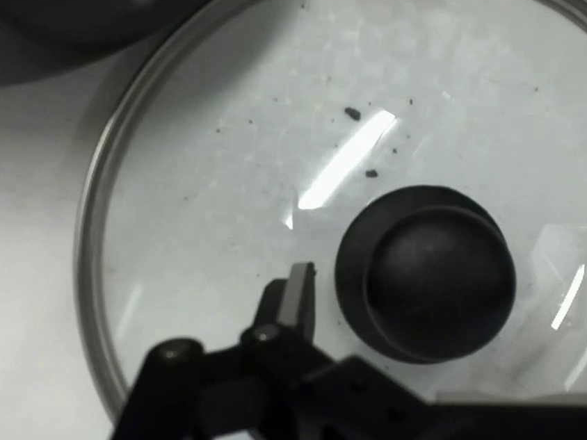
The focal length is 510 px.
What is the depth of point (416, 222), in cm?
16.4
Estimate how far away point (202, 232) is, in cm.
20.9
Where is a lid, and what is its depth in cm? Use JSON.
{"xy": [372, 117], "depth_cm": 21.1}
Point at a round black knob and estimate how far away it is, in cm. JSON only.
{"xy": [425, 274], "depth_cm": 16.2}
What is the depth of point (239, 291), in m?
0.210
